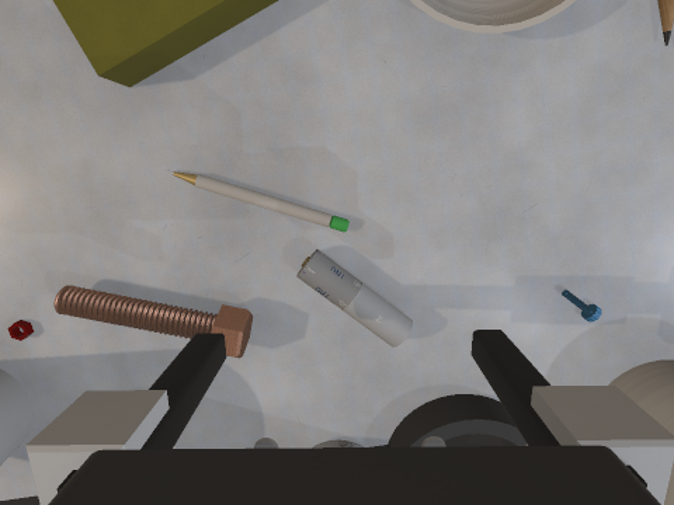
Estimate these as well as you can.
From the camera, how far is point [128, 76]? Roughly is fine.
19 cm.

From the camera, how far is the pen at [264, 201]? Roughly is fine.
20 cm.

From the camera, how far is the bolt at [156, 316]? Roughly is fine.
20 cm.

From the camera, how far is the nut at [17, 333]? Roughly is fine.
23 cm.

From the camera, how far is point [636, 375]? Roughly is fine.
22 cm.

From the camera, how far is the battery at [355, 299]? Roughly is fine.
20 cm.

